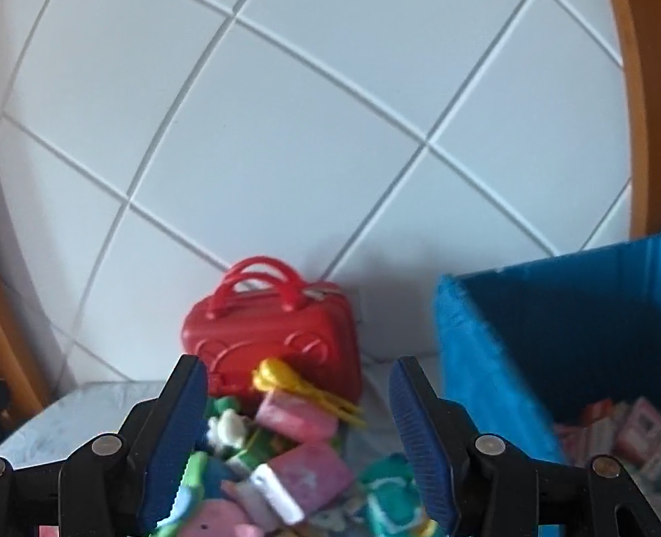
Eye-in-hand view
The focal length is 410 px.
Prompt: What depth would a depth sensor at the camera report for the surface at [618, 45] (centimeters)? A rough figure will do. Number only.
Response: 61

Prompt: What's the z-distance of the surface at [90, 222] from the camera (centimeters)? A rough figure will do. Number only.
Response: 77

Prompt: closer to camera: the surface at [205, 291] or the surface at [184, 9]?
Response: surface at [184, 9]

